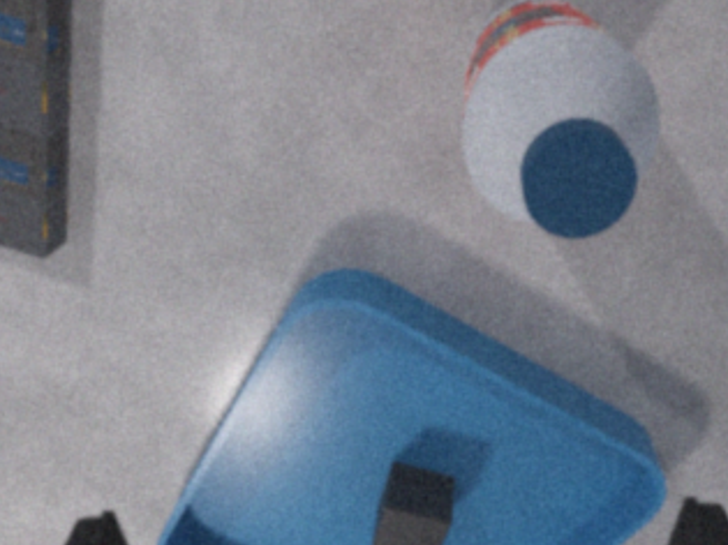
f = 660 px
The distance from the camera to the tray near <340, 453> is 44.0cm.
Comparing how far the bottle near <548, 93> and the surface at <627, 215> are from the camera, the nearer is the bottle near <548, 93>.
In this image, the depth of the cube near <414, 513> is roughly 39.8cm.
